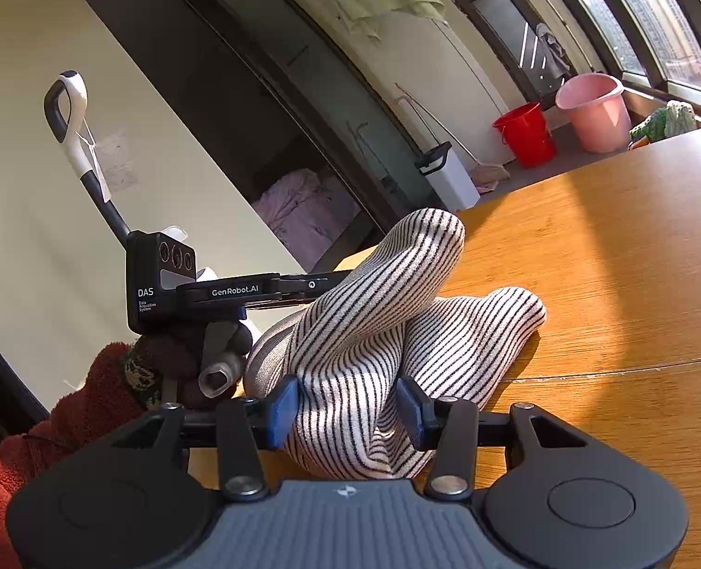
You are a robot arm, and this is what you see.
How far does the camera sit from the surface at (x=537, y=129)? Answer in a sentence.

It's 1648 mm away.

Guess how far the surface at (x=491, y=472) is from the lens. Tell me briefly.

Approximately 138 mm.

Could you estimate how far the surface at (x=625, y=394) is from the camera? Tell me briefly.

About 117 mm.

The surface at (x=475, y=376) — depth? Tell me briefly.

Maybe 162 mm.

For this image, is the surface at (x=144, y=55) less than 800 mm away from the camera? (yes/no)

No.

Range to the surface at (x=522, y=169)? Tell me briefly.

Around 1844 mm.

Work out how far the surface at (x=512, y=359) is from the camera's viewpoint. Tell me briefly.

177 mm or so.

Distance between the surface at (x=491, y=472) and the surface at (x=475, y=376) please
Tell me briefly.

Somewhere around 49 mm.

